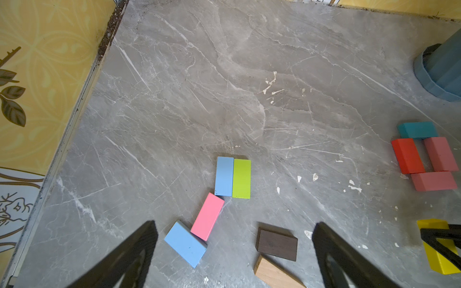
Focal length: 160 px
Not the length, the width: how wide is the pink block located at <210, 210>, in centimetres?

2.9 centimetres

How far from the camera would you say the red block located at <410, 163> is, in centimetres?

29.2 centimetres

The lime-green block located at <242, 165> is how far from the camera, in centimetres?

27.7 centimetres

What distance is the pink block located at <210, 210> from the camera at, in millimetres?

254 millimetres

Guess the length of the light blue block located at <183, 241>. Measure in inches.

2.4 inches

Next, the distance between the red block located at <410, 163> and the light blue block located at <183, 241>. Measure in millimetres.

413 millimetres

